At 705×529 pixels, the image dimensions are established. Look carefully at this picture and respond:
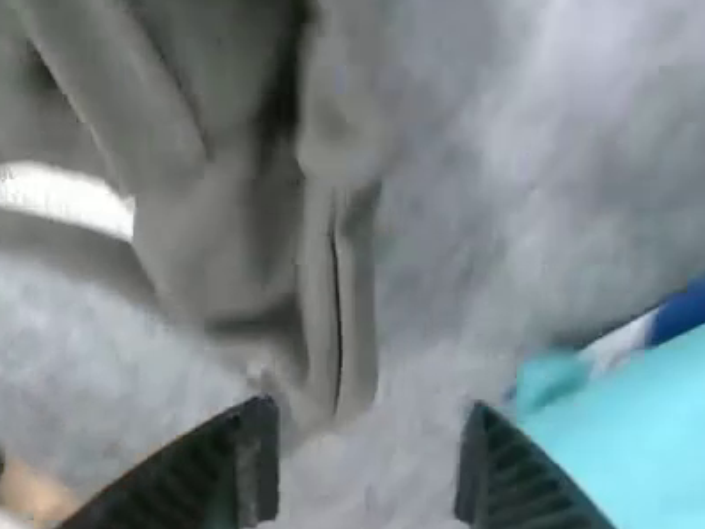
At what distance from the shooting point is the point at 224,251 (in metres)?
0.191

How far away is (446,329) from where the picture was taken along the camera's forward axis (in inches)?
8.32

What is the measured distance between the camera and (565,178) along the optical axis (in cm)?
18.9

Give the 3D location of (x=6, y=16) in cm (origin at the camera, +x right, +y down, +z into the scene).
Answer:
(-7.6, -5.5, 17.8)

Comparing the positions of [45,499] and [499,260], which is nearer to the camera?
[499,260]

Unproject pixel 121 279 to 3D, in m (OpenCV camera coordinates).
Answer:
(-0.060, 0.004, 0.208)

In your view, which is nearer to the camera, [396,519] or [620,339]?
[620,339]

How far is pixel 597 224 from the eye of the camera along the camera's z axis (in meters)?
0.194

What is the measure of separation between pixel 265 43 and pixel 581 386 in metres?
0.104

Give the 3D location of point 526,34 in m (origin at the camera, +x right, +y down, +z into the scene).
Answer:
(0.037, -0.049, 0.174)

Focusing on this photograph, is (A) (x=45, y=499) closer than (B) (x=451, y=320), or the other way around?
(B) (x=451, y=320)

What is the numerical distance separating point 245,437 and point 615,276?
0.384 ft

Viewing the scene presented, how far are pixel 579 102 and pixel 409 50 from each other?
4.0 centimetres

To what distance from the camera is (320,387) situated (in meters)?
0.207

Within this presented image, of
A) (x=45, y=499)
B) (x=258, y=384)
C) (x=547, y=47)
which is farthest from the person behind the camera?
(x=45, y=499)

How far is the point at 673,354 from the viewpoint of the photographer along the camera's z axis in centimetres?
16.5

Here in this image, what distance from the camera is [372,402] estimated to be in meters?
0.213

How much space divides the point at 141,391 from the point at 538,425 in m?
0.114

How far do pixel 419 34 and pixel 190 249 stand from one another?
0.072m

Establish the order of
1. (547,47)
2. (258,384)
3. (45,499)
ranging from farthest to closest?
1. (45,499)
2. (258,384)
3. (547,47)

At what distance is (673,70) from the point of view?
17.6 centimetres

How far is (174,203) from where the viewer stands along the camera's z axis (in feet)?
0.616

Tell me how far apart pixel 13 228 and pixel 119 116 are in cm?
4.7
